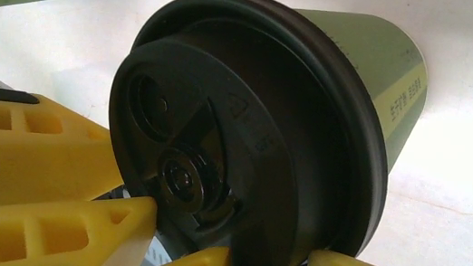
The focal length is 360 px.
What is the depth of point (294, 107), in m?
0.072
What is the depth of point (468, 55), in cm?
15.1
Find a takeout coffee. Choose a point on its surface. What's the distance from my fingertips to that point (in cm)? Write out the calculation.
Where the fingertips would meet: pixel (272, 264), depth ~ 9.4 cm
Takeout coffee: pixel (251, 147), depth ~ 7.5 cm
Ahead = object depth - fingertip depth = 7.5 - 9.4 = -1.9 cm
Right of the fingertips ~ -0.5 cm
Down from the fingertips ~ -3.2 cm
Straight-line distance = sqrt(ahead**2 + right**2 + down**2) = sqrt((-1.9)**2 + (-0.5)**2 + (-3.2)**2) = 3.8 cm
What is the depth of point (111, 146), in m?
0.117
